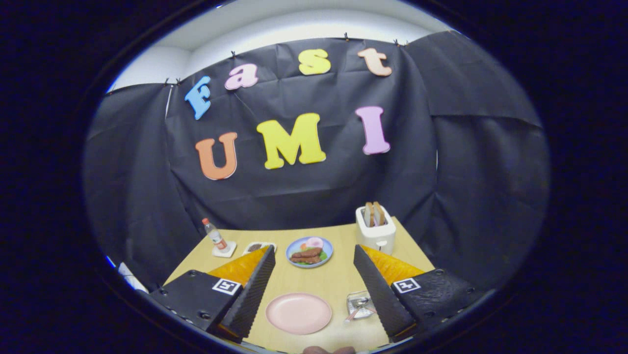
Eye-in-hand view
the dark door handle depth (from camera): not in view
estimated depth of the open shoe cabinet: not visible
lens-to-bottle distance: 54.1 centimetres
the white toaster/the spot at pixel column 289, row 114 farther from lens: the spot at pixel column 289, row 114
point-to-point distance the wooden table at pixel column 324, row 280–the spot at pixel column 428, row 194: 74.2 centimetres
